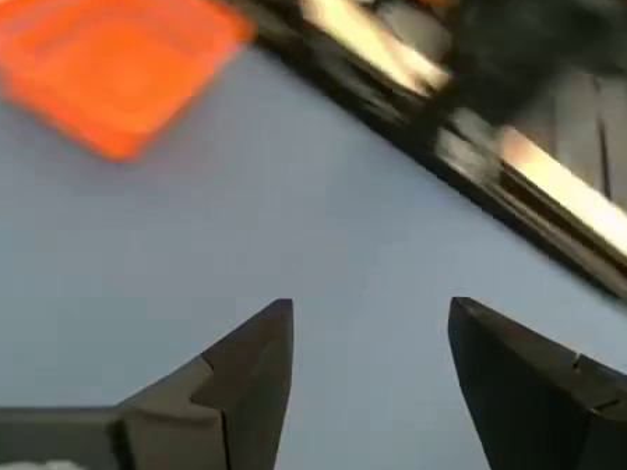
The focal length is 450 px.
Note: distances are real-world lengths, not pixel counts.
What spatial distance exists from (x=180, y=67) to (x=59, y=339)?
0.246 meters

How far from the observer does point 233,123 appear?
1.326 ft

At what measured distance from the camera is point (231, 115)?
0.407 meters

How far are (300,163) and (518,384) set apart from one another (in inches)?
13.94

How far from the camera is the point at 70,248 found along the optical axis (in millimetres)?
292

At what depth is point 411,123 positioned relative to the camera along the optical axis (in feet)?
1.540

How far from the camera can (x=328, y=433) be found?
30.3 centimetres

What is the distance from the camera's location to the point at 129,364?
0.897ft

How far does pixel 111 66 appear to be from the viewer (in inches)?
14.64

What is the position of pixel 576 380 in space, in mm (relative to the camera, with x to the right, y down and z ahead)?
(38, 21, 64)

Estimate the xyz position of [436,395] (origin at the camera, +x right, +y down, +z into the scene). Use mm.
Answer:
(97, 126, 352)

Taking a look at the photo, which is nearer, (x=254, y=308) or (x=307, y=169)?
(x=254, y=308)

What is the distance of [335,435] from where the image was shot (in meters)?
0.304

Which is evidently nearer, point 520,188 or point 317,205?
point 317,205

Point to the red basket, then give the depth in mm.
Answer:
(104, 55), 373 mm

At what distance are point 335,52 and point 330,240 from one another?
0.735 ft

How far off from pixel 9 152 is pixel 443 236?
364mm

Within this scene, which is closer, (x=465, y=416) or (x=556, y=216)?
(x=465, y=416)
